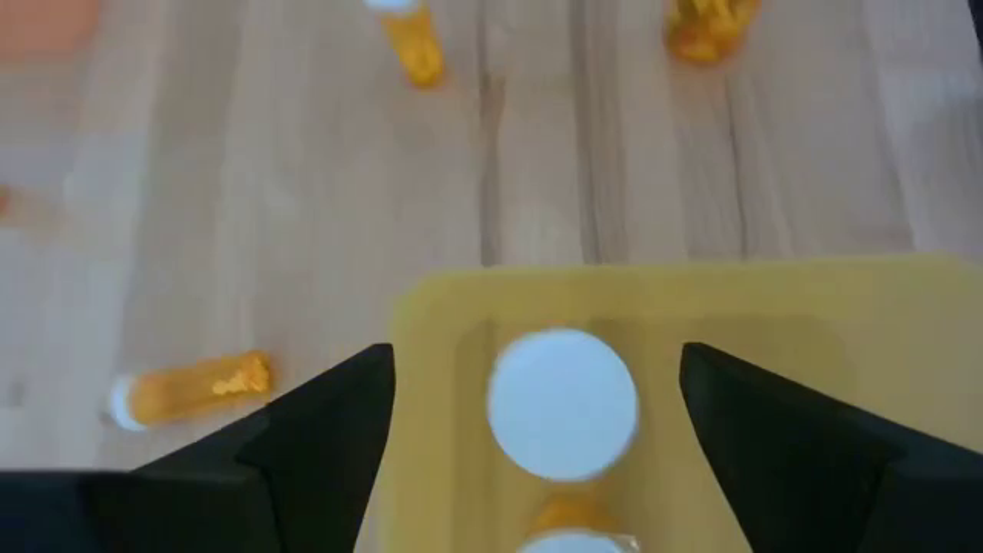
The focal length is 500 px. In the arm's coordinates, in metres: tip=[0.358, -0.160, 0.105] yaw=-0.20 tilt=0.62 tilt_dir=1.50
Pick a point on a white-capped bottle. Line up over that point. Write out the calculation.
White-capped bottle: pixel (564, 403)
Where the gripper would land: (542, 381)
Error right in the image: about 0.006 m
Error up in the image: about -0.007 m
Image right, in the arm's axes = (cos(yaw), sin(yaw)) = (cos(-0.20), sin(-0.20)) = (0.980, -0.199)
Image up, in the arm's axes = (-sin(yaw), cos(yaw)) = (0.199, 0.980)
Move = error right * image right + error up * image up = 0.006 * (0.980, -0.199) + (-0.007) * (0.199, 0.980) = (0.004, -0.008) m
New position = tip + move = (0.358, -0.160) + (0.004, -0.008) = (0.362, -0.168) m
Length of the move = sqrt(0.004^2 + (-0.008)^2) = 0.009 m
Lined up before moving (within 0.02 m)? 0.009 < 0.02, so yes
